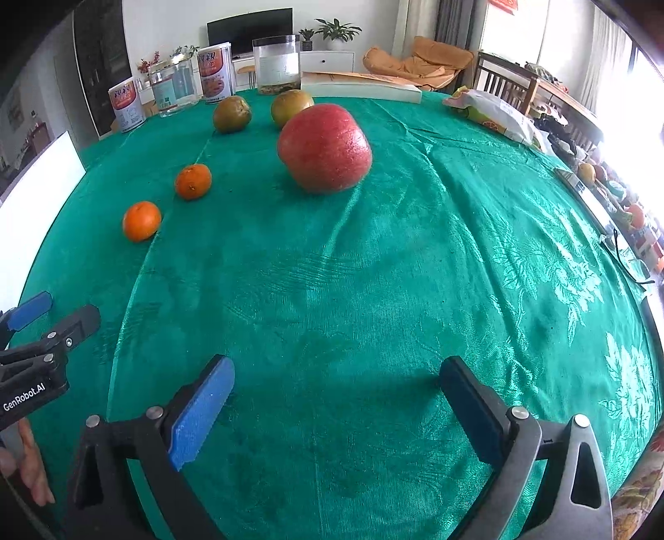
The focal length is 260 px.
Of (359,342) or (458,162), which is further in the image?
(458,162)

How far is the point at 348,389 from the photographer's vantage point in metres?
0.110

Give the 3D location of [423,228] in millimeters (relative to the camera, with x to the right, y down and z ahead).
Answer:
(61, -40, 167)

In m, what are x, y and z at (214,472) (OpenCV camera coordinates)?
(-0.055, 0.085, 0.083)

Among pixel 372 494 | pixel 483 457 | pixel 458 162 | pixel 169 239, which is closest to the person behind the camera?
pixel 483 457

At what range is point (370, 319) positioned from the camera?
129 millimetres

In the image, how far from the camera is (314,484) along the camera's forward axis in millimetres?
85

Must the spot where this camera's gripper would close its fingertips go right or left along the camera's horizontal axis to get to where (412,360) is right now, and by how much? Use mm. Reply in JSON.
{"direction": "right", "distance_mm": 36}

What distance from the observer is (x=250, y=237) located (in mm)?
157

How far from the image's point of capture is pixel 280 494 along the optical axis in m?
0.081

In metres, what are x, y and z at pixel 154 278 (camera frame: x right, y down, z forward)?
(-0.120, -0.005, 0.138)

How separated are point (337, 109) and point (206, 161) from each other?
15.4 centimetres

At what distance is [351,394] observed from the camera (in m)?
0.108

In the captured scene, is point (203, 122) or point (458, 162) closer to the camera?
point (458, 162)

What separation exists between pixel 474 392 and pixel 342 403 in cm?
5.7

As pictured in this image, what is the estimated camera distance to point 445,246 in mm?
158

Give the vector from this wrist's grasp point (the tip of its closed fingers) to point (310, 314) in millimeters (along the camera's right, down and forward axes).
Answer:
(-14, -22, 0)

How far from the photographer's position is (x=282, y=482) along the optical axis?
8.5 centimetres

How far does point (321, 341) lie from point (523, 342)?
0.121 m

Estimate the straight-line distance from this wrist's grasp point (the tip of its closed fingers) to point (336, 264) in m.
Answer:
0.052

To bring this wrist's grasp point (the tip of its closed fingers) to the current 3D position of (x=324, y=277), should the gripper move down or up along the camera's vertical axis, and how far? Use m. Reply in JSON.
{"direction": "up", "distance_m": 0.041}

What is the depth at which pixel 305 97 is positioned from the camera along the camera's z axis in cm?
22.3

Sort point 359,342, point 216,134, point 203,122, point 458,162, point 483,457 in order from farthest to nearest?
point 203,122, point 216,134, point 458,162, point 359,342, point 483,457

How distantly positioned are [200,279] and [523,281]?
214mm

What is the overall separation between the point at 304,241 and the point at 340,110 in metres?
0.091

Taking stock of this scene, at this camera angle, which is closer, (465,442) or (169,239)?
(465,442)

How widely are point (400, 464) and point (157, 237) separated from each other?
0.693 feet
